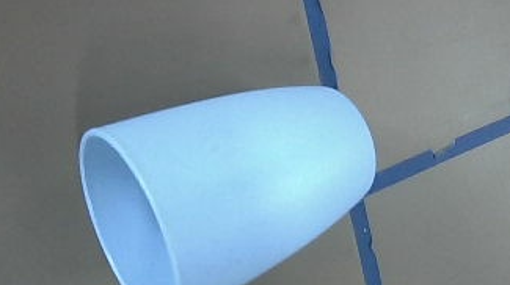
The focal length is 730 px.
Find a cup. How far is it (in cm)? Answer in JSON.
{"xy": [207, 190], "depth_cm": 25.2}
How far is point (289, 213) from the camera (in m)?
0.274
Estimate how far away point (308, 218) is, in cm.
28.3
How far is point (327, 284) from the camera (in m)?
0.373
